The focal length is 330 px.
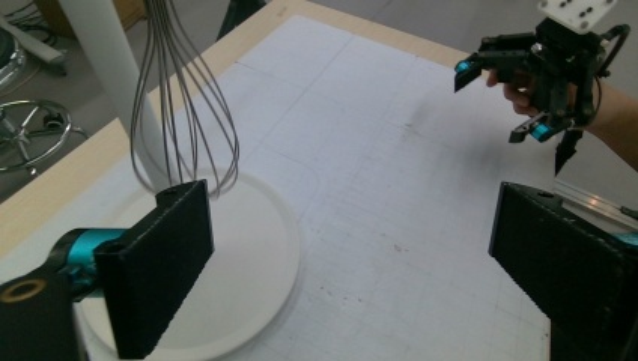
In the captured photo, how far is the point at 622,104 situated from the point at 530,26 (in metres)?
2.030

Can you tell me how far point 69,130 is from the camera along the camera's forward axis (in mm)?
1056

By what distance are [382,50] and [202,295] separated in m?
0.501

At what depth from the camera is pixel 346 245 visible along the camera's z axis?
356 millimetres

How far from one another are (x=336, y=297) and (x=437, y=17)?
2.036 meters

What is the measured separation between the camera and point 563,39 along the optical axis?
329 millimetres

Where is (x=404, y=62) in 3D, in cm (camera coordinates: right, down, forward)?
(14.9, -20.8, 57.3)

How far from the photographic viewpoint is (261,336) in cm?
29.3

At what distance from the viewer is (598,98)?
367 mm

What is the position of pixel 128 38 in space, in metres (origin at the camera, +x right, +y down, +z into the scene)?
(-0.925, -0.692, 1.573)

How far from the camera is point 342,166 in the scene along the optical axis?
421mm

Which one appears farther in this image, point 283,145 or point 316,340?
point 283,145

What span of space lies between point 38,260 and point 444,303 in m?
0.400

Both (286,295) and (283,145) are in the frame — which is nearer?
(286,295)

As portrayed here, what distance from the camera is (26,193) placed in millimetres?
373

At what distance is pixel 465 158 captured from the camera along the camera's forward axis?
451mm

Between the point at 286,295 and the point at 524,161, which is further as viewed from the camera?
the point at 524,161
